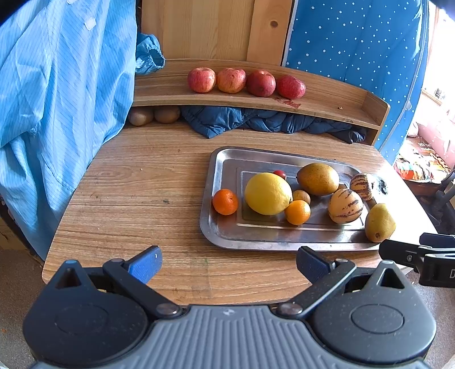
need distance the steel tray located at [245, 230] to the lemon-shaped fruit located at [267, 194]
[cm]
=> 5.5 cm
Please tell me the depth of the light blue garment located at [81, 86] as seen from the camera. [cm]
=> 24.5 cm
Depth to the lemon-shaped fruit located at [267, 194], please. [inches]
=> 10.1 in
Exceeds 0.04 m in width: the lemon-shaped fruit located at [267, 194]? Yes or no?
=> yes
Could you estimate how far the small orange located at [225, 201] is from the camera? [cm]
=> 26.4 cm
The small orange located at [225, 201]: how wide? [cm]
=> 3.5 cm
